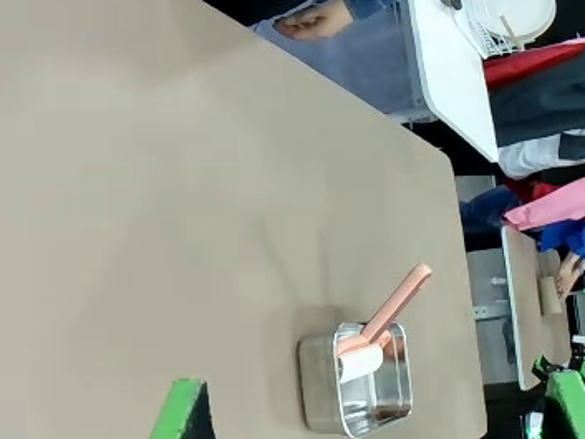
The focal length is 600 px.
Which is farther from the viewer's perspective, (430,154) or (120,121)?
(430,154)

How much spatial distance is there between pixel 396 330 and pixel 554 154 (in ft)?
4.728

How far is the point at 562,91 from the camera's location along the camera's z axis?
5.908 ft

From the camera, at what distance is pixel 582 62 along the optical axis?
178.8 cm

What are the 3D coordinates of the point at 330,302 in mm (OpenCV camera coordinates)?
(45, 101, 727)

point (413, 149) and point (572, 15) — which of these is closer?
point (413, 149)

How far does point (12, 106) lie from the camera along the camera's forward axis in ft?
1.332

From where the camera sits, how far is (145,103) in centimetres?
52.6

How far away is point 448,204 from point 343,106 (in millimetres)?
416

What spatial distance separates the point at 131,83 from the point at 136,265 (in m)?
0.160

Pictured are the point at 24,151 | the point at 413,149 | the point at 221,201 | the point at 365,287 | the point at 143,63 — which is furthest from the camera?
the point at 413,149

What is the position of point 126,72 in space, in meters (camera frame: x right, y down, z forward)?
(-0.149, -0.130, 0.513)

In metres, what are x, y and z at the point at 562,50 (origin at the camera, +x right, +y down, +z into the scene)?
(0.910, -0.586, 1.857)

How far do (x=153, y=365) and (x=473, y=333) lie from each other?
84.3cm

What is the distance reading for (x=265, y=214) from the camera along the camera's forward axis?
0.649 metres

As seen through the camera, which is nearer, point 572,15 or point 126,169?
point 126,169

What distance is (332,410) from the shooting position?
0.601 meters

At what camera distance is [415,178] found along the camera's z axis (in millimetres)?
1048

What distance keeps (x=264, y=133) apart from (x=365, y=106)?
11.99 inches

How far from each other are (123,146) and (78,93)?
60 mm

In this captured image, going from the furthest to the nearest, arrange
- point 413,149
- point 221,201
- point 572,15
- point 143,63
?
point 572,15
point 413,149
point 221,201
point 143,63

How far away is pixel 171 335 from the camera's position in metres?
0.500

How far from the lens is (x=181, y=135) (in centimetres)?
56.1
